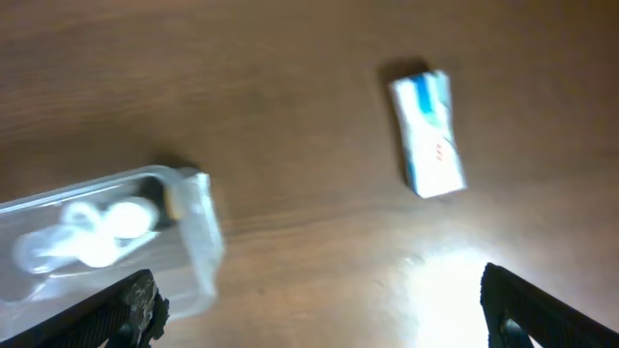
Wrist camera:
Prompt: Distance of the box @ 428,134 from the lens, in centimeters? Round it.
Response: 32 cm

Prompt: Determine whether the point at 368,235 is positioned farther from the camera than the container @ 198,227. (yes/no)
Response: yes

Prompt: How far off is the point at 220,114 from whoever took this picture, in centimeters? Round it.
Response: 34 cm

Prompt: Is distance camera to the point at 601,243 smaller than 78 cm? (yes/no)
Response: yes

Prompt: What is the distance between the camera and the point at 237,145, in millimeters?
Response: 348 mm

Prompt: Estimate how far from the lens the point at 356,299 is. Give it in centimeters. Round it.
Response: 38 cm

